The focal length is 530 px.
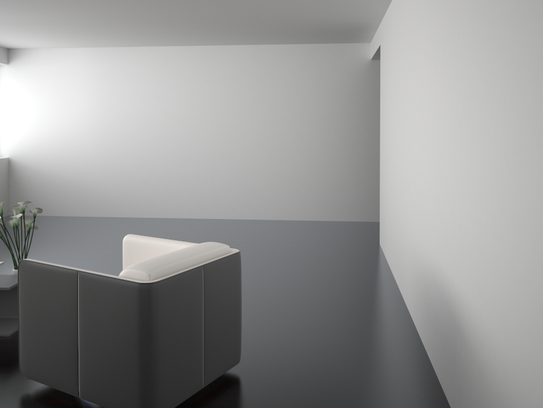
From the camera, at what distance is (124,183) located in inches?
308

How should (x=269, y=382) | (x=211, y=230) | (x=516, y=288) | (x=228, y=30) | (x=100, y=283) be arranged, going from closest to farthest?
(x=516, y=288)
(x=100, y=283)
(x=269, y=382)
(x=228, y=30)
(x=211, y=230)

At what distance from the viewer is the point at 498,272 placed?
1.86m

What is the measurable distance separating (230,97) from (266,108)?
545mm

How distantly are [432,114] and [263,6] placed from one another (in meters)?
2.64

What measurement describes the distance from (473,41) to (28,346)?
8.43ft

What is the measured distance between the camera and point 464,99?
2241mm

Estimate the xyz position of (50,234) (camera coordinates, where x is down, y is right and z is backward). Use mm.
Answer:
(373, -2734, -6649)

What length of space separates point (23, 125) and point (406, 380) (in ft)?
22.8

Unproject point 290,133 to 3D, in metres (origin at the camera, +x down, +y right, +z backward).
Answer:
(-0.99, 0.27, -7.46)

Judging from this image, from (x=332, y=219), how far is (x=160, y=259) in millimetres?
5181

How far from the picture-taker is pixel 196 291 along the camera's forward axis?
8.59ft

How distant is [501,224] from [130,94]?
669 cm

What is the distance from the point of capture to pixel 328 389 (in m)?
2.84

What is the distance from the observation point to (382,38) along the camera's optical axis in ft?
18.3

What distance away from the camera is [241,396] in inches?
109

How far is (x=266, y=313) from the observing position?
3.92 m

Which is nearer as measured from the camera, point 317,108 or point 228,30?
point 228,30

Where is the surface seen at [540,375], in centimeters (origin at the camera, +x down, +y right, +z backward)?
(47, 74, -152)

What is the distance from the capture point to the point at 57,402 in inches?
107

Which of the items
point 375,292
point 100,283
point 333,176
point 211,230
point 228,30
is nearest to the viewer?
point 100,283

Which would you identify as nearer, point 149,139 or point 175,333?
point 175,333

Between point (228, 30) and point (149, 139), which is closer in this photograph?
point (228, 30)
